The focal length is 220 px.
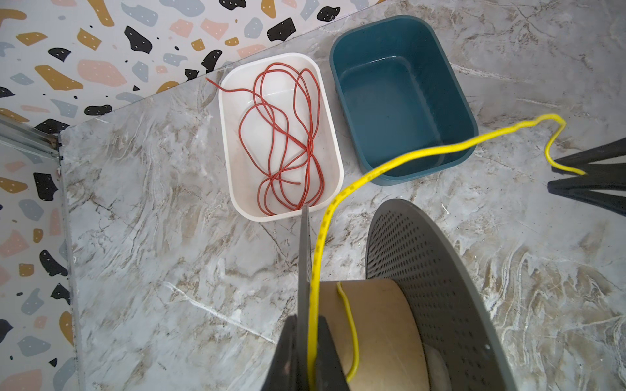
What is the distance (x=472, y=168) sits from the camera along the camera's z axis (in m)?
0.35

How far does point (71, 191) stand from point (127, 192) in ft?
0.37

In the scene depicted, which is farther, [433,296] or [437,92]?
[437,92]

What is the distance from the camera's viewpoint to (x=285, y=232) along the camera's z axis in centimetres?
35.8

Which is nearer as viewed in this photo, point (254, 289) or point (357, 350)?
point (357, 350)

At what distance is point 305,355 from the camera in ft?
0.23

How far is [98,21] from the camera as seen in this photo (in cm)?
32.8

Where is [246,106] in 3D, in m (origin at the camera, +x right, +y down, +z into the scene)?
(-0.111, -0.166, 0.392)

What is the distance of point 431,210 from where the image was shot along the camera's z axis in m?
0.34

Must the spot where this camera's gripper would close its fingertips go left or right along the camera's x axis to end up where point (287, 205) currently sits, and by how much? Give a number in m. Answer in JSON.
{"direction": "left", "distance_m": 0.035}

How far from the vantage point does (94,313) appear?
0.36m

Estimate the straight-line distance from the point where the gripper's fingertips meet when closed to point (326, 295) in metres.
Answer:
0.04

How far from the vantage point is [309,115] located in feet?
1.26

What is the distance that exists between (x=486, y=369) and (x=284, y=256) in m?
0.30

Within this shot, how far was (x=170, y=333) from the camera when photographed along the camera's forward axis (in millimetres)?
344

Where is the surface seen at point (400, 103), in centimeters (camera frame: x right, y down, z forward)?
(16.0, -16.6, 38.1)

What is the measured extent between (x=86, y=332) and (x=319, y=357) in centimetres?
48.5

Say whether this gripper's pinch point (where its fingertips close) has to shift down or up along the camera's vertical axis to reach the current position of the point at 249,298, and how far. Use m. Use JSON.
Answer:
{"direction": "down", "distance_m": 0.084}

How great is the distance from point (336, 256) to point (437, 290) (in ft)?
0.81

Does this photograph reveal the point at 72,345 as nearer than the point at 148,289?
No

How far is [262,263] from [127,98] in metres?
0.42

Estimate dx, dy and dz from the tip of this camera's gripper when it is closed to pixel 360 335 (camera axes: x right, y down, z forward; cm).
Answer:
(2.8, 1.3, 2.2)

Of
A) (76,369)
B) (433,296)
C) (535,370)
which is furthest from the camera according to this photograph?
(76,369)

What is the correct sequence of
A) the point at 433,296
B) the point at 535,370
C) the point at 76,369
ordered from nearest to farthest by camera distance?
the point at 433,296
the point at 535,370
the point at 76,369

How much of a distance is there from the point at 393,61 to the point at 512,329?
43.4 cm

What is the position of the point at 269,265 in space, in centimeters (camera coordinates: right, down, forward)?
(-6.3, 8.9, 35.0)

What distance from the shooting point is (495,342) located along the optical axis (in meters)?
0.07
